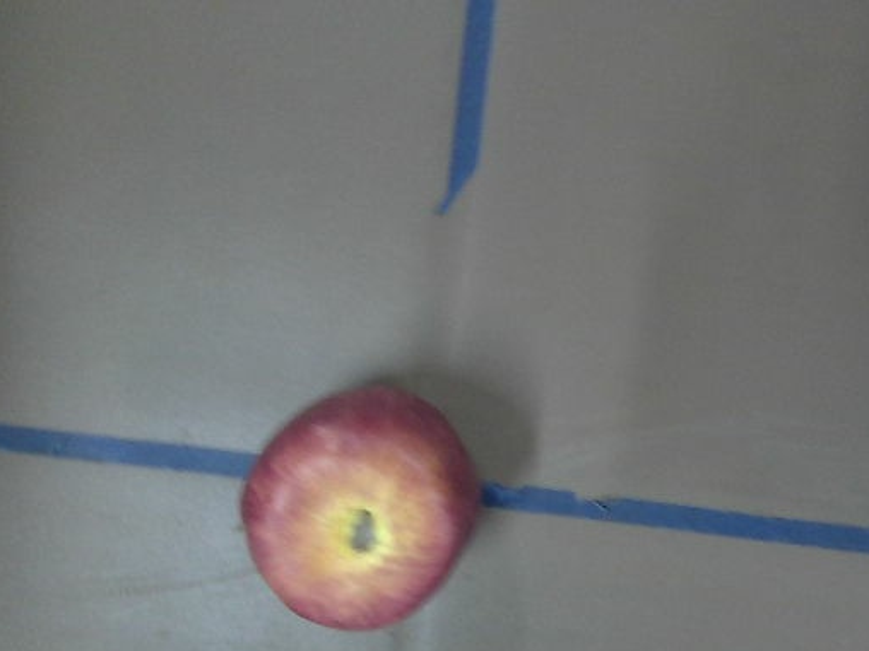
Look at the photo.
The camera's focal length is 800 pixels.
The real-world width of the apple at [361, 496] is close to 76 millimeters.
